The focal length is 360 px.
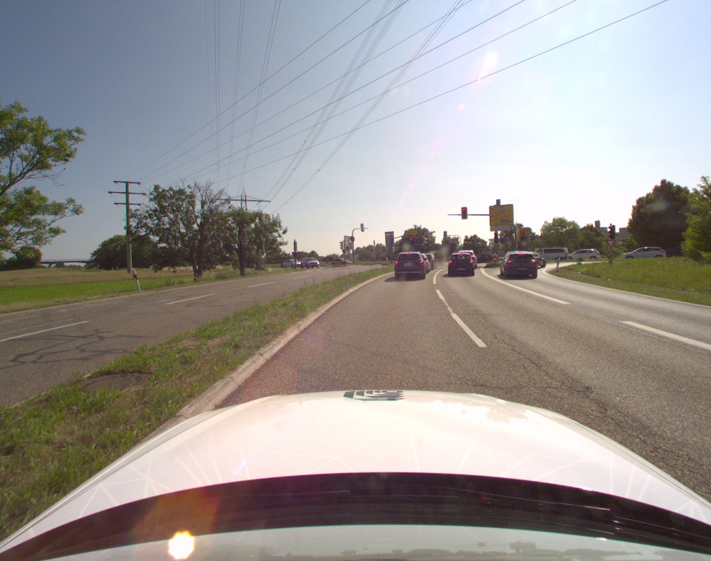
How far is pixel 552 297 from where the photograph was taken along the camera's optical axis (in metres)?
11.3

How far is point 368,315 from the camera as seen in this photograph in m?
8.80

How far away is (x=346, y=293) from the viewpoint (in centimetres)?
1362

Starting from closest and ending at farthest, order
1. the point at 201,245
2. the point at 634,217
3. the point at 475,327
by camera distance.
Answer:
the point at 475,327 → the point at 201,245 → the point at 634,217

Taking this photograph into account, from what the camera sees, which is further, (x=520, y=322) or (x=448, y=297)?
(x=448, y=297)

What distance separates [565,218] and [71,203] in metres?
83.3

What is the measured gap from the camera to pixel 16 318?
9.60m

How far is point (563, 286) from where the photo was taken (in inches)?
578

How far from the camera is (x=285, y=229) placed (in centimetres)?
3187

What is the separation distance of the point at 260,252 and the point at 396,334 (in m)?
25.1

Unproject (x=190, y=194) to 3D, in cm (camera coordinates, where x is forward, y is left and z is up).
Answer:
(2373, 1072, 561)

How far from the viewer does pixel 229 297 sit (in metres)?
13.3

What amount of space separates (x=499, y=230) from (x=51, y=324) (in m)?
38.0

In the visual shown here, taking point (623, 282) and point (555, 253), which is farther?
point (555, 253)

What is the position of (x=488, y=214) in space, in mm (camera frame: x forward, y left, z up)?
(38682, -14599, 7106)

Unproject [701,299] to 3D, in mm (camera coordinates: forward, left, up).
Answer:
(10127, -9931, -517)

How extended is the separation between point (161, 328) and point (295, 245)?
34.6 metres

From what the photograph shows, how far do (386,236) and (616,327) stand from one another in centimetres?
6334

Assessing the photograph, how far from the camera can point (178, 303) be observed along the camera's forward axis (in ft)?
39.3

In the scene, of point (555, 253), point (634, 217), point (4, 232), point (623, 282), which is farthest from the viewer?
point (634, 217)

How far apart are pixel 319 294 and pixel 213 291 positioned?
5.98 meters

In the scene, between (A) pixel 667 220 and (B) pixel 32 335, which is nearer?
(B) pixel 32 335

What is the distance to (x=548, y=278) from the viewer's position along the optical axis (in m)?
19.4
